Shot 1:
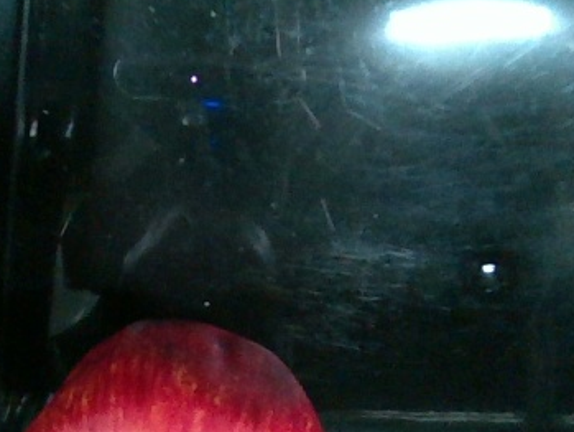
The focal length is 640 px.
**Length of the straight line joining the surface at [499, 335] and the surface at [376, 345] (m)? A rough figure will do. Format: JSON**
{"estimate_m": 0.04}

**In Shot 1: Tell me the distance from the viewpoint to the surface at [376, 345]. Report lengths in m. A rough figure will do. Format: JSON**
{"estimate_m": 0.21}

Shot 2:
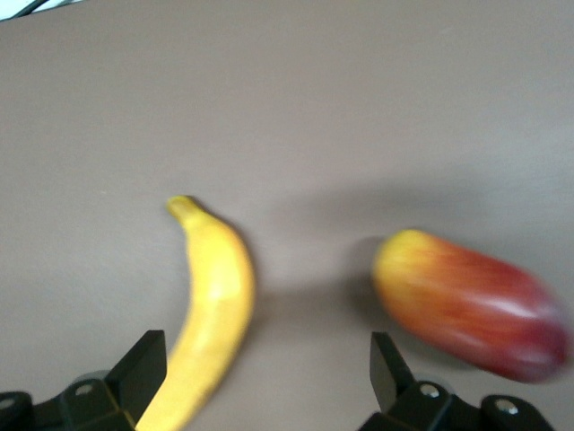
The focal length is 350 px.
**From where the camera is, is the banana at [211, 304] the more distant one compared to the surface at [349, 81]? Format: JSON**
{"estimate": false}

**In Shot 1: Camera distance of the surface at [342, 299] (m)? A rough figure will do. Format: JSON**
{"estimate_m": 0.20}

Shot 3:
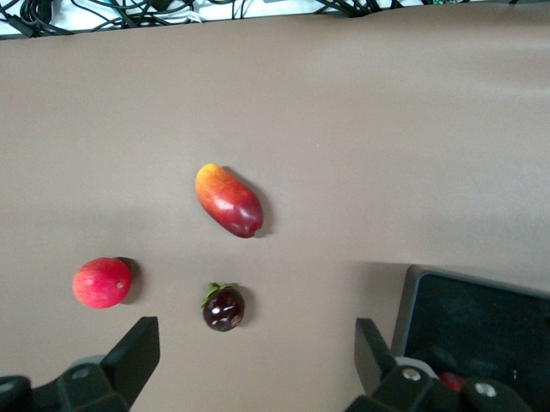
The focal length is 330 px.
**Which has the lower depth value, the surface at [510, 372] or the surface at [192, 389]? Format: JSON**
{"estimate": "surface at [510, 372]"}

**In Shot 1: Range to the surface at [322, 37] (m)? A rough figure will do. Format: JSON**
{"estimate_m": 0.19}

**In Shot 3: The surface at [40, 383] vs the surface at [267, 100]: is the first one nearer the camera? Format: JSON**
{"estimate": false}

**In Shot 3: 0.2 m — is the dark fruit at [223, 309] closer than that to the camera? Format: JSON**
{"estimate": false}

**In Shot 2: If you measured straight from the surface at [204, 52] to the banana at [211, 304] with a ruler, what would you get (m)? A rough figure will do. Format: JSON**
{"estimate_m": 0.18}

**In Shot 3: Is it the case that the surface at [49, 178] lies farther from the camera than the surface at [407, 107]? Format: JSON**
{"estimate": true}

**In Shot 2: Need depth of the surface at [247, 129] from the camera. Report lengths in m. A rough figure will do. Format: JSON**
{"estimate_m": 0.25}

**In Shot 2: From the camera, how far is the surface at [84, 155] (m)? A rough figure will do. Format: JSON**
{"estimate_m": 0.26}

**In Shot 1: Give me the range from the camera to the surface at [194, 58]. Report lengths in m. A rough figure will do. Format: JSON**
{"estimate_m": 0.18}

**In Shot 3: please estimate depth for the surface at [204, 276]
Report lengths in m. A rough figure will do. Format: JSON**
{"estimate_m": 0.51}

